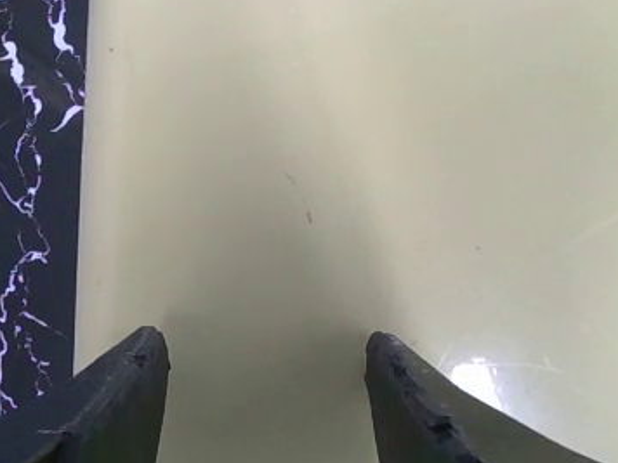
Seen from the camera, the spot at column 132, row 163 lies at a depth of 16.5 cm.
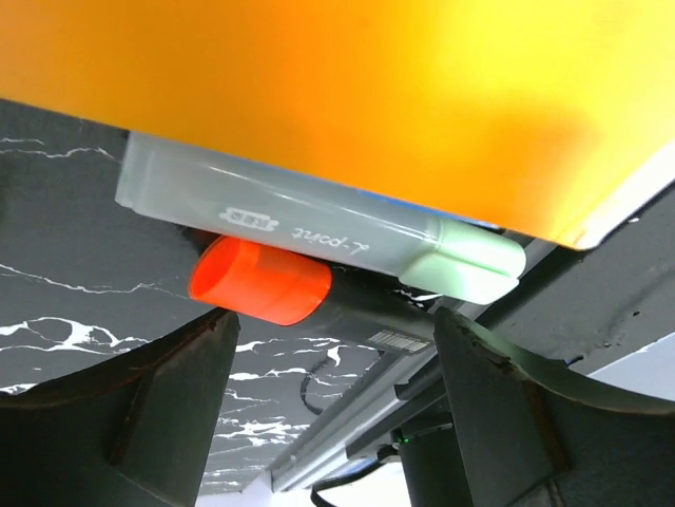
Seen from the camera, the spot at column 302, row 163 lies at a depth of 7.0 cm.
